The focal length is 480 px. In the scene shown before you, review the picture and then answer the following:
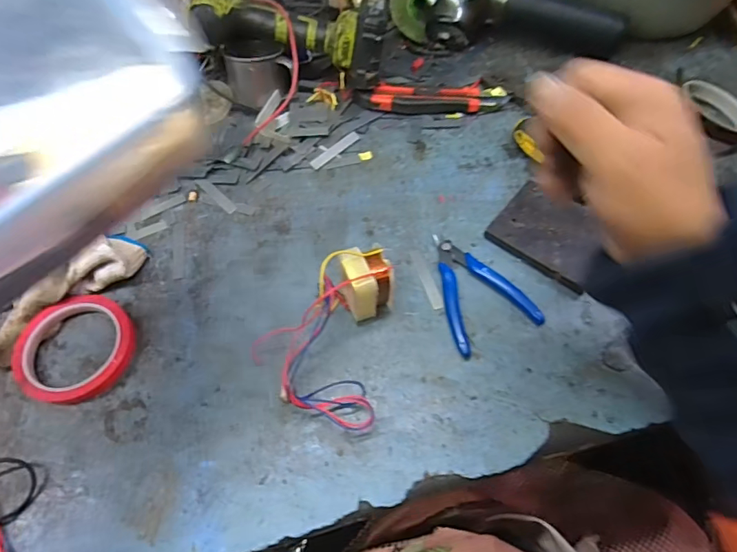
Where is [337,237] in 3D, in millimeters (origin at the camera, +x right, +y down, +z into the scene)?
(-31, -40, 491)

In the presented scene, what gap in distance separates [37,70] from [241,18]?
33.8 cm

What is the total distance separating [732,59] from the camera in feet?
1.947

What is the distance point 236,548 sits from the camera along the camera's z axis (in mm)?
354

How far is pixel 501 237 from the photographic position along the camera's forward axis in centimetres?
45.8

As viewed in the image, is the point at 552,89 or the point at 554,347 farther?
the point at 554,347

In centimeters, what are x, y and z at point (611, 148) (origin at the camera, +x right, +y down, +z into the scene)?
(12.9, -6.7, 25.5)

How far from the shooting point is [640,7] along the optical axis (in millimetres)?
583

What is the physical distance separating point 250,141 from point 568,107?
374mm

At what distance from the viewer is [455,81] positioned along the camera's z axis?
58.9cm

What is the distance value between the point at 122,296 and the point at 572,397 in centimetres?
41.9

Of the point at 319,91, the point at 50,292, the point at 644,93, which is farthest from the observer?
the point at 319,91

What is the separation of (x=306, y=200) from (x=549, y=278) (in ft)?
0.846

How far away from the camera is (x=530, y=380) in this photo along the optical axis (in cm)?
40.4

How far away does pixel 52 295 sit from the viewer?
444 millimetres

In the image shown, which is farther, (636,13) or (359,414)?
(636,13)

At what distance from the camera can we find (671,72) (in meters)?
0.590

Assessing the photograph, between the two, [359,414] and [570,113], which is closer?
[570,113]

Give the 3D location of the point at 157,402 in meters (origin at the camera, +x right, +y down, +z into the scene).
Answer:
(-0.181, 0.108, 0.415)

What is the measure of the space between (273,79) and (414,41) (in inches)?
8.08

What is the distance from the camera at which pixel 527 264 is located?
18.05 inches

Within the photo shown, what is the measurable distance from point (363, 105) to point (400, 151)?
0.084 meters

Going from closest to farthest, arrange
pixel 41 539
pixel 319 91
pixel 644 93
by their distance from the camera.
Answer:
pixel 644 93 → pixel 41 539 → pixel 319 91
